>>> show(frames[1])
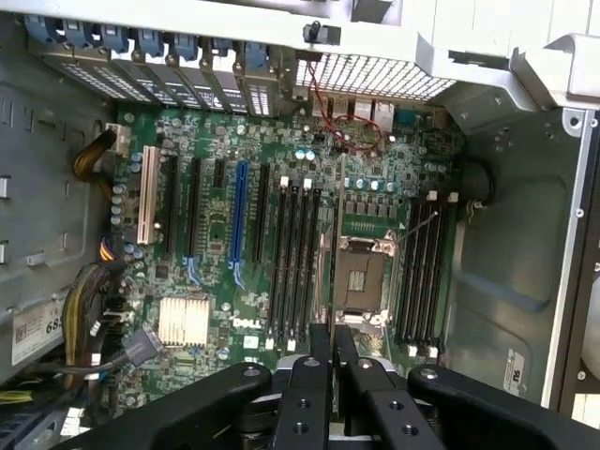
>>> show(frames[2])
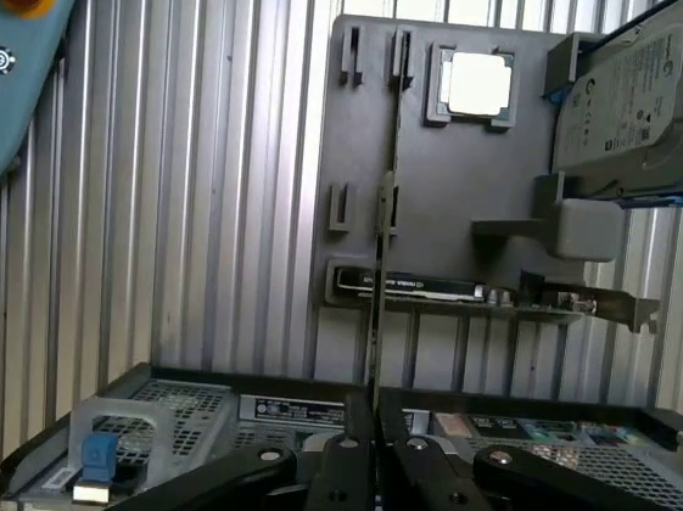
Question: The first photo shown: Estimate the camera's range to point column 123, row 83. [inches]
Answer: 10.7

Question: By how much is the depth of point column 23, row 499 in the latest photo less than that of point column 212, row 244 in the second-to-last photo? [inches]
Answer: 5.6

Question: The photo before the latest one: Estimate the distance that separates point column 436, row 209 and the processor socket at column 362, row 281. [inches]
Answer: 3.9

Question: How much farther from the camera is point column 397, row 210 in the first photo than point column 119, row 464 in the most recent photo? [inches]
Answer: 4.7

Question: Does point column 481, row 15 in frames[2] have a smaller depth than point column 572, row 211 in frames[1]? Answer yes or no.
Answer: No

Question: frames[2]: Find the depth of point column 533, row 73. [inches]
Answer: 14.2

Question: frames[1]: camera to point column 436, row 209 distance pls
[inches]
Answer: 13.8

